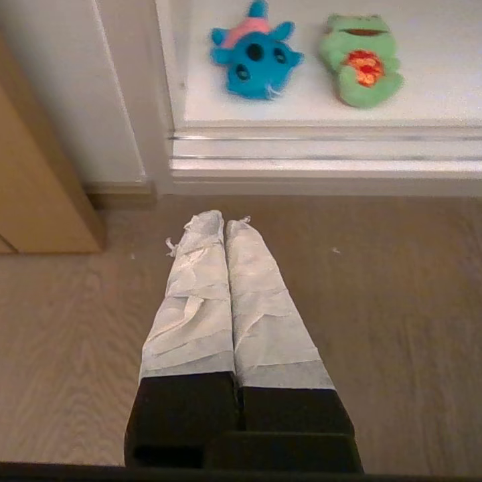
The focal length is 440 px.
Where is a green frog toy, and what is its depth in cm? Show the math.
Pixel: (357, 44)
Opposite edges: (331, 71), (394, 41)
Span in pixels = √((394 - 331)² + (71 - 41)²) = 70 px
Actual span ≈ 12.0 cm
Depth = focal length · actual span / span in pixels = 440 · 12.0 / 70 = 75.4 cm
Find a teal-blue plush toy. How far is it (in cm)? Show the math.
Pixel: (254, 52)
Opposite edges: (226, 76), (293, 29)
Span in pixels = √((293 - 226)² + (76 - 29)²) = 82 px
Actual span ≈ 15.8 cm
Depth = focal length · actual span / span in pixels = 440 · 15.8 / 82 = 84.8 cm
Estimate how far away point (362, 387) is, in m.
0.689
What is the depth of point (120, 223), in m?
0.852
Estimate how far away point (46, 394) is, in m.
0.728
